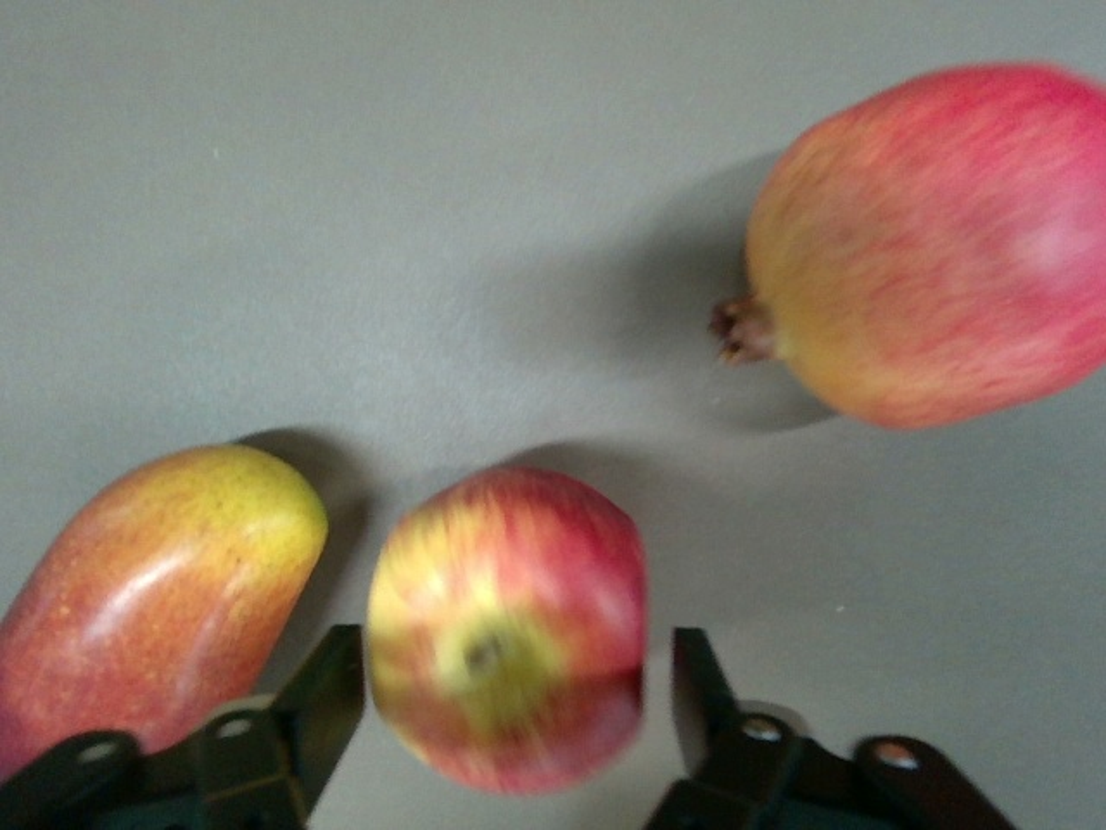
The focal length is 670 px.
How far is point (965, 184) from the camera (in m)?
0.113
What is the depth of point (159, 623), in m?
0.160
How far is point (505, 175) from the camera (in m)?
0.187
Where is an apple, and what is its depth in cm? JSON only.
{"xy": [508, 588], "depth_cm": 13.9}
